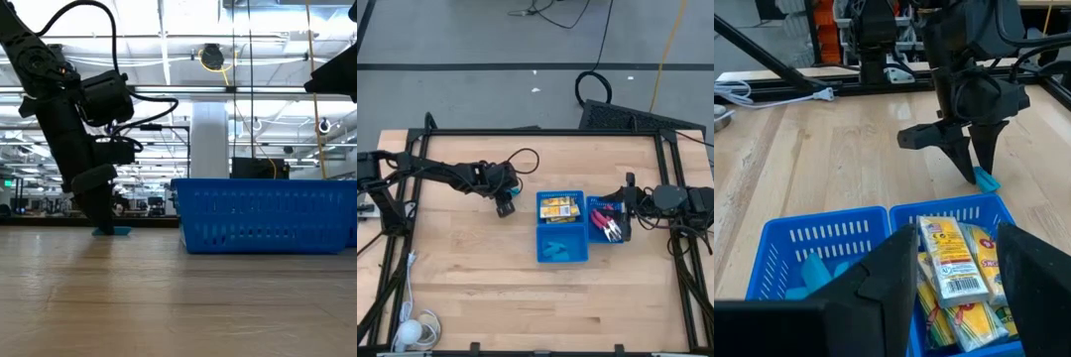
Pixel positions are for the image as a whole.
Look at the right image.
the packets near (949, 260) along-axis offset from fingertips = 0.134 meters
